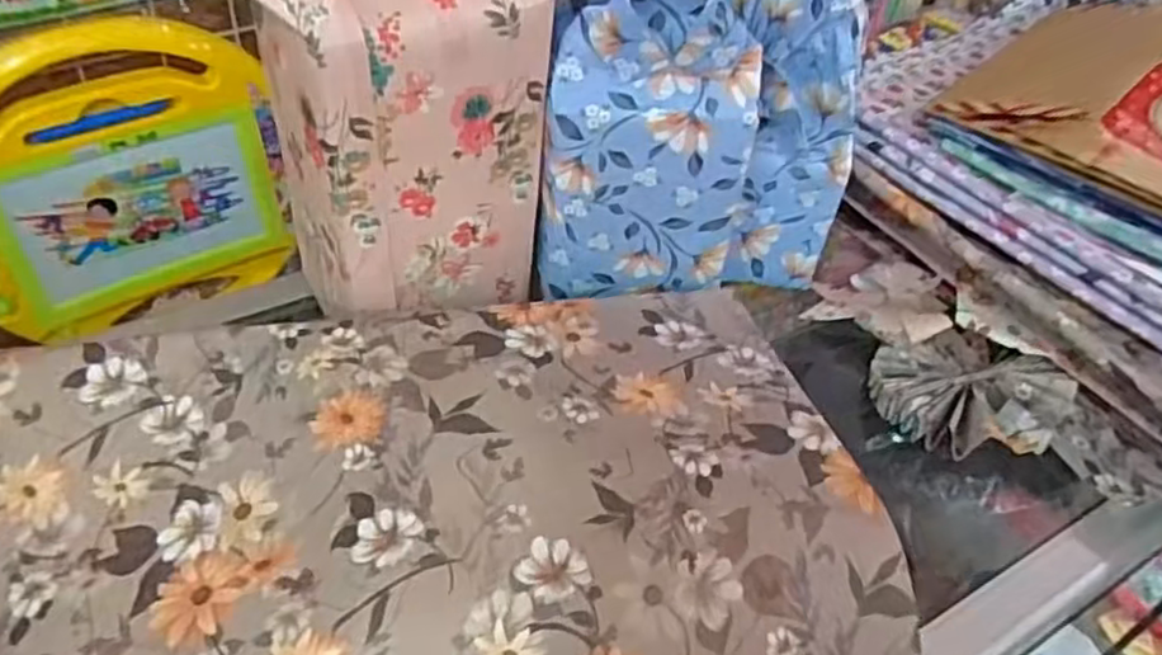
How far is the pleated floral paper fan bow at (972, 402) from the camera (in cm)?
48.8
